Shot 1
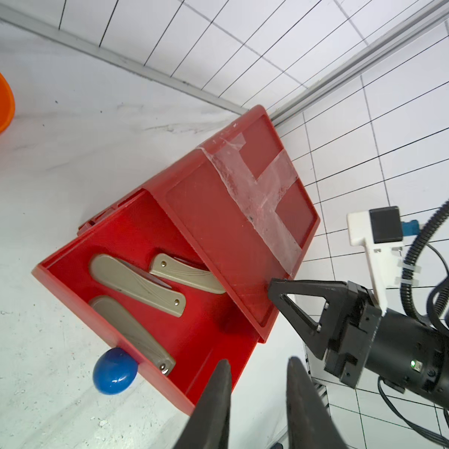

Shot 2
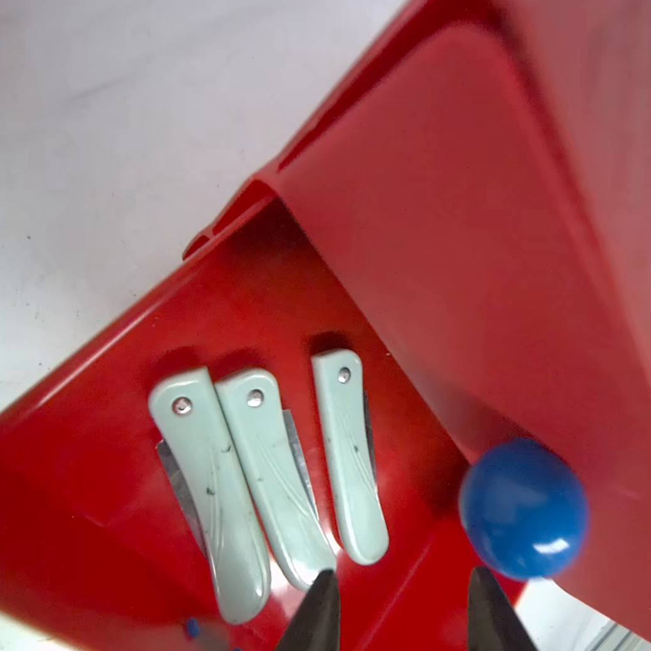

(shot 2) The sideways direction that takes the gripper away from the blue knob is left.
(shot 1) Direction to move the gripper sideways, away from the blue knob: right.
